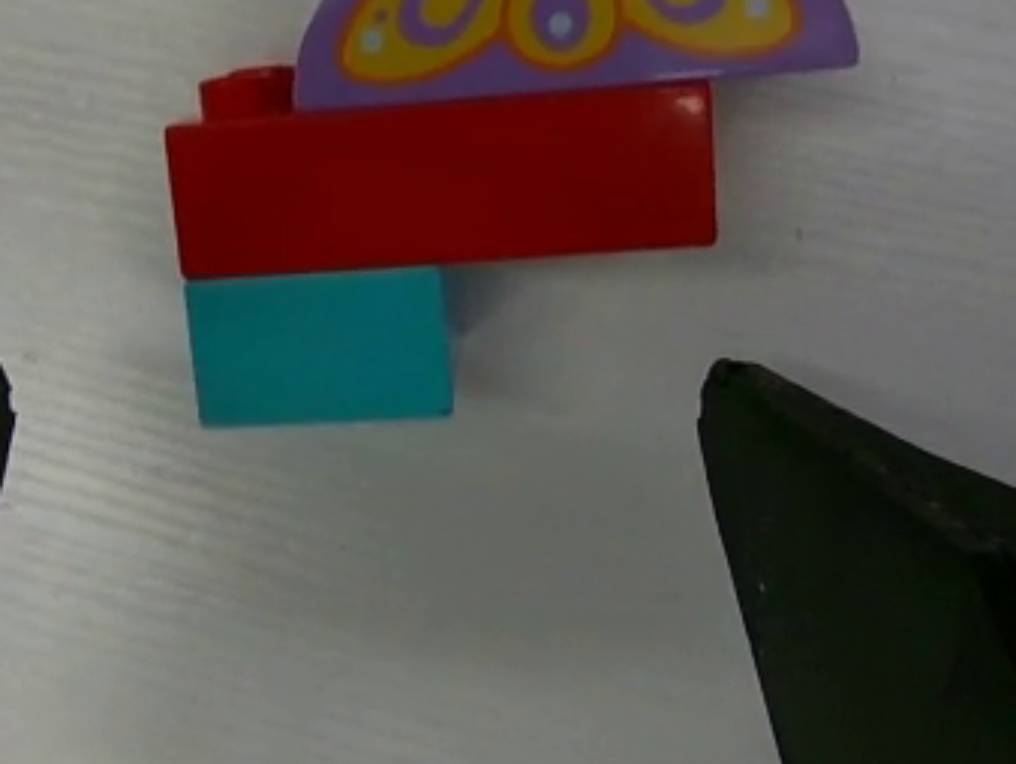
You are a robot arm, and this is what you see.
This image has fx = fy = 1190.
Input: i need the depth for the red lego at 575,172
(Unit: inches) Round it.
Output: Somewhere near 5 in.
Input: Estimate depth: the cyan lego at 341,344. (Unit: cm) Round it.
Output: That's 14 cm.
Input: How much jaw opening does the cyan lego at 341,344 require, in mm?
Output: 19 mm wide.
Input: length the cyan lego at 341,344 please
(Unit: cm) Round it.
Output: I'd guess 3 cm.
